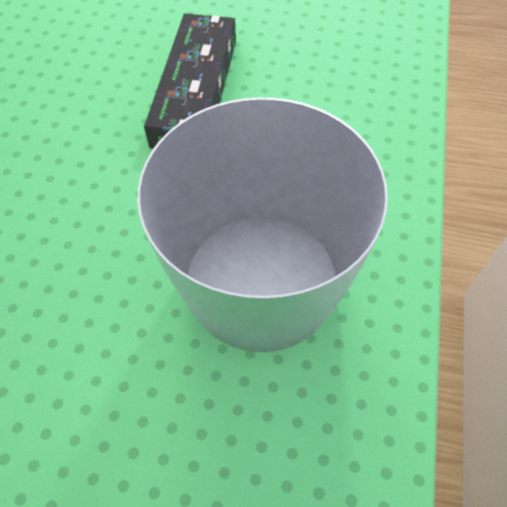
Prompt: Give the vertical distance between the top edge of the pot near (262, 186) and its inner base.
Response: 5 inches.

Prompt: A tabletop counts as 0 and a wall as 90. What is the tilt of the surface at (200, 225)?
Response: 80 deg.

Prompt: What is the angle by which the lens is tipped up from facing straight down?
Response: 31 deg.

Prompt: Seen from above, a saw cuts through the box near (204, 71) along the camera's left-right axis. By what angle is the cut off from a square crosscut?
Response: 10 deg.

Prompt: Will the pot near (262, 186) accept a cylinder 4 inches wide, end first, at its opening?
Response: Yes.

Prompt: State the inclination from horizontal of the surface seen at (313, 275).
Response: 0 deg.

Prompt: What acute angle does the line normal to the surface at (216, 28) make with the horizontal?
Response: 90 deg.

